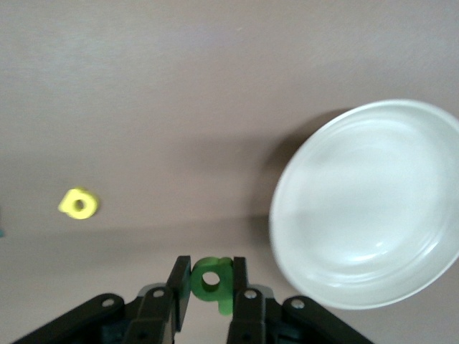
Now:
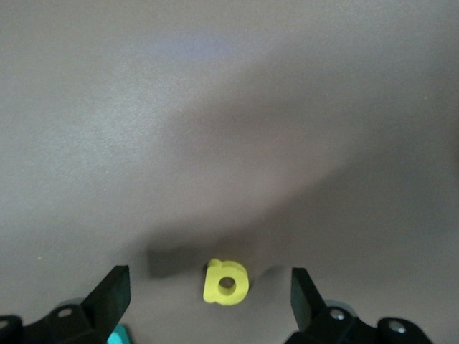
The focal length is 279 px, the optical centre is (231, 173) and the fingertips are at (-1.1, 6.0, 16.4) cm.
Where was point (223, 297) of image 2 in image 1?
[72, 211]
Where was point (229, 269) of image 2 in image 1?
[84, 195]
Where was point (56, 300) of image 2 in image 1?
out of view
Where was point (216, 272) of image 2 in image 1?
[74, 194]
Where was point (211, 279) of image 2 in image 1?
[68, 197]
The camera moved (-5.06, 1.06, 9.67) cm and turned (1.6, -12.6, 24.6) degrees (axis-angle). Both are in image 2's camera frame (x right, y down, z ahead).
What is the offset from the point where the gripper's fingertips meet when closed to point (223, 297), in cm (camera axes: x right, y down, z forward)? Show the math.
Same point in image 1: (72, 211)
Lens distortion: small
With the camera's turn undone = (72, 211) rotated by (-1.6, 12.6, -24.6) degrees = (171, 261)
Shift in x = 171 − 223 = -52 px
Pixels from centre = 171 − 231 = -60 px
Depth = (focal length × move right − pixels from centre × move ahead) / shift = (279 × (-5.06) − (-60) × 9.67) / (-52) = (-1411.74 − (-580.2)) / (-52) = -831.54 / (-52) = 16.0 cm
Right of the camera = (x − centre x) × depth / focal length = (223 − 231) × 16.0 / 279 = -0.5 cm
Down from the camera = (y − centre y) × depth / focal length = (297 − 173) × 16.0 / 279 = 7.1 cm
Offset = (right, down, depth) − fingertips = (-0.5, 7.1, 16.0) − (-1.1, 6.0, 16.4) = (0.6, 1.1, -0.4) cm
Between the fingers? maybe
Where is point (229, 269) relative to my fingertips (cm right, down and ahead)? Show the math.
Same point in image 1: (84, 195)
Lens distortion: small
With the camera's turn undone = (84, 195) rotated by (-1.6, 12.6, -24.6) degrees = (175, 243)
Shift in x = 175 − 229 = -54 px
Pixels from centre = 175 − 231 = -56 px
Depth = (focal length × move right − pixels from centre × move ahead) / shift = (279 × (-5.06) − (-56) × 9.67) / (-54) = (-1411.74 − (-541.52)) / (-54) = -870.22 / (-54) = 16.1 cm
Right of the camera = (x − centre x) × depth / focal length = (229 − 231) × 16.1 / 279 = -0.1 cm
Down from the camera = (y − centre y) × depth / focal length = (269 − 173) × 16.1 / 279 = 5.5 cm
Offset = (right, down, depth) − fingertips = (-0.1, 5.5, 16.1) − (-1.1, 6.0, 16.4) = (1.0, -0.5, -0.3) cm
Between the fingers? yes
